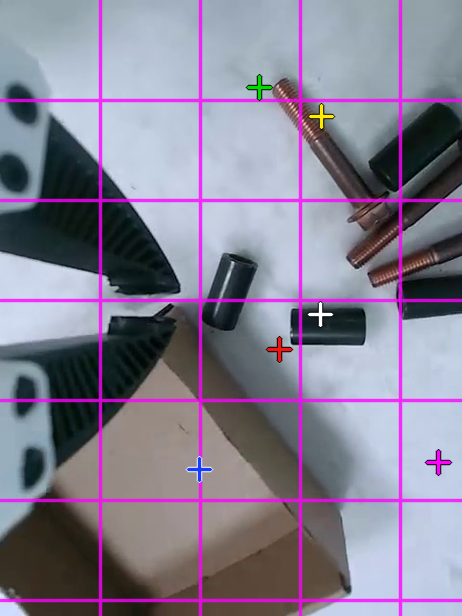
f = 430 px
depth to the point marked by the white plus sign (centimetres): 20.6
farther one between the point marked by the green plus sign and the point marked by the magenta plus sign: point marked by the magenta plus sign
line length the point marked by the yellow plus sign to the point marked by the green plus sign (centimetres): 3.0
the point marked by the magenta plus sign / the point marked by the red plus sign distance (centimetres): 10.5
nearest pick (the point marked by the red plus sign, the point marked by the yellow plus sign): point marked by the yellow plus sign
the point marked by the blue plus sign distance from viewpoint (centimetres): 24.6
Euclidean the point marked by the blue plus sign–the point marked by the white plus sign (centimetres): 11.3
